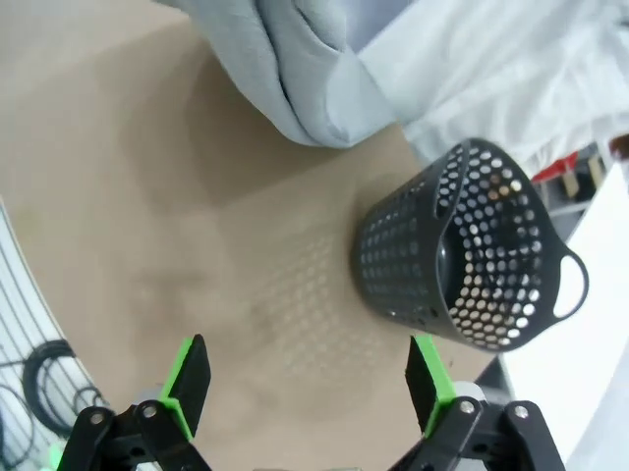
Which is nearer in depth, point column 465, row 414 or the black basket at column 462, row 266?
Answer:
Point column 465, row 414.
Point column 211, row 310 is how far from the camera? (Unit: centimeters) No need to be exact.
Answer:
44cm.
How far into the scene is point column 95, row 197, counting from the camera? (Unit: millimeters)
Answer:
389mm.
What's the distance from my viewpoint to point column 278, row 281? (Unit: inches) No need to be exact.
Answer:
19in.
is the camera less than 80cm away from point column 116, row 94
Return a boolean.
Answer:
True
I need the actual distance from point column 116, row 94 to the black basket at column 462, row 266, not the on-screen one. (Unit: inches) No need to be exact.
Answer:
24in.
